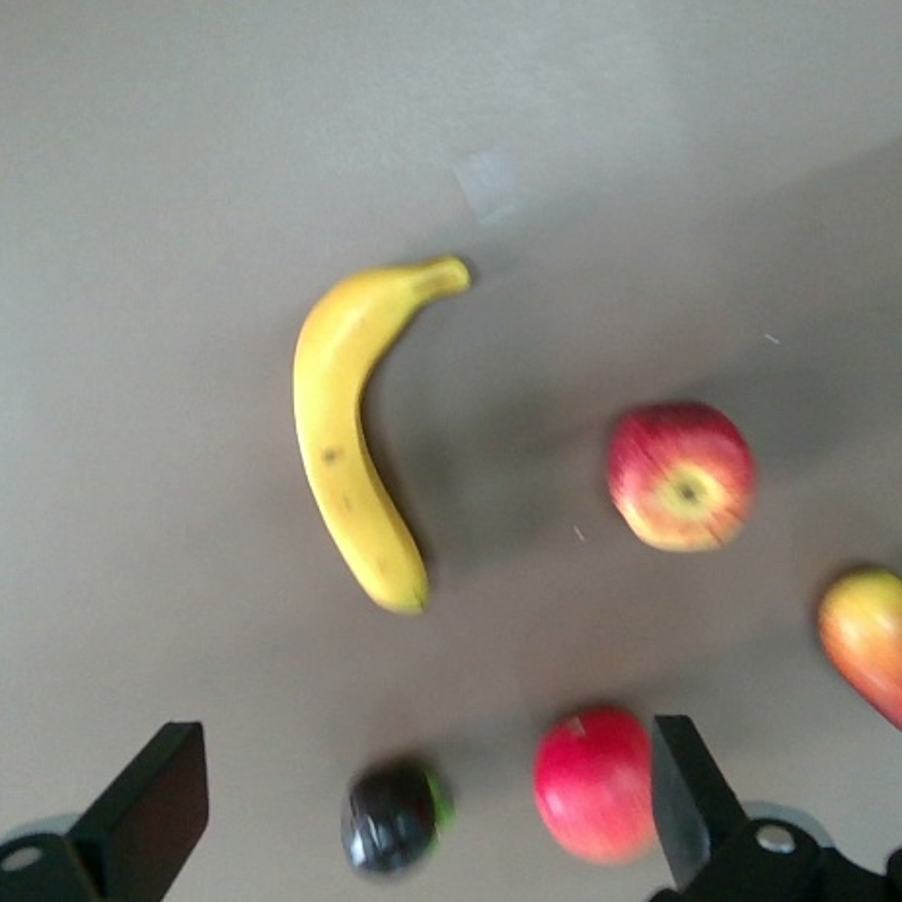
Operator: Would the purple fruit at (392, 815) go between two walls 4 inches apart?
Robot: Yes
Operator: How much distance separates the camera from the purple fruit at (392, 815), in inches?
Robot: Approximately 17 inches
